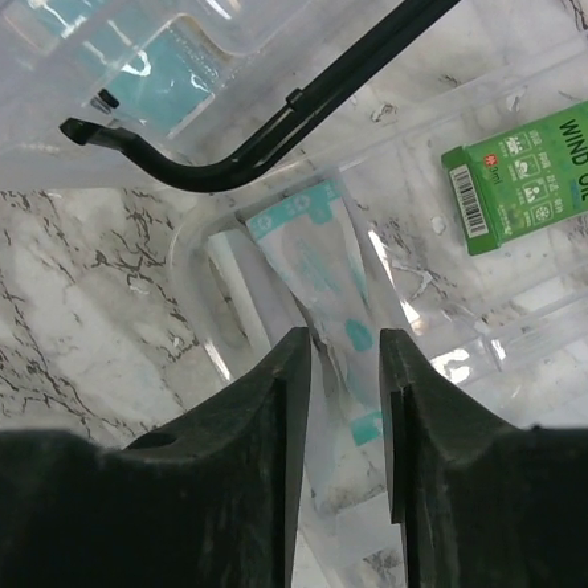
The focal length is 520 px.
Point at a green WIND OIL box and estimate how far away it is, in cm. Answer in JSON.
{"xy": [546, 171], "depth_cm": 15.8}
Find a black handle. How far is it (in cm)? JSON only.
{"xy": [318, 97], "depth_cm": 10.9}
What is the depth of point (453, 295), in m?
0.186
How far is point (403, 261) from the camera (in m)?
0.182
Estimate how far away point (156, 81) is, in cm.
13.1
